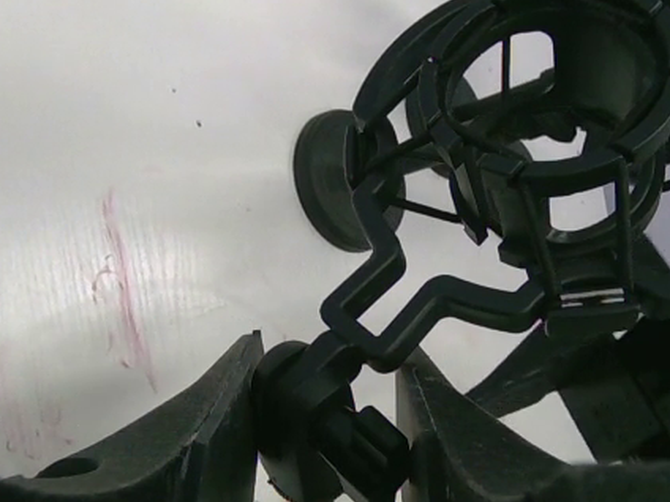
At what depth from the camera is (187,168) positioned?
38.7cm

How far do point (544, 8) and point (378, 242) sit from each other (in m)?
0.06

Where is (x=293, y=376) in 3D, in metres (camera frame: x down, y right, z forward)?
(0.025, -0.008, 0.123)

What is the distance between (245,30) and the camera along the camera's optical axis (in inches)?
17.26

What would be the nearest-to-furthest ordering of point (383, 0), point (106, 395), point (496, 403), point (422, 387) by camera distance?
point (422, 387) → point (496, 403) → point (106, 395) → point (383, 0)

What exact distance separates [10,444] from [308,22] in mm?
357

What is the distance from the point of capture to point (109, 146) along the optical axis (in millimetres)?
353

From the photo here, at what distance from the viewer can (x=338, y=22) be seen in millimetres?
511

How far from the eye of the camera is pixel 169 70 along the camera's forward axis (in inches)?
15.35

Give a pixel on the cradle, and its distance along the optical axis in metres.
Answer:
(593, 158), 0.118 metres

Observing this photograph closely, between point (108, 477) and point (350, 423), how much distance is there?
5.8 centimetres

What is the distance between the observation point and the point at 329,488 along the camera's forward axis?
131 mm

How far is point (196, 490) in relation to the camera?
0.08 m

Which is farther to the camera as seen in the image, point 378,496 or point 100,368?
point 100,368

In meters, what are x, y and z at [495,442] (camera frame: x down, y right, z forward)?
(0.026, 0.022, 0.083)

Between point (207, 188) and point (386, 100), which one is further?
point (207, 188)

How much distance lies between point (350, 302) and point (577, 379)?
173 mm

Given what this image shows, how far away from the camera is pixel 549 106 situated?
154 millimetres
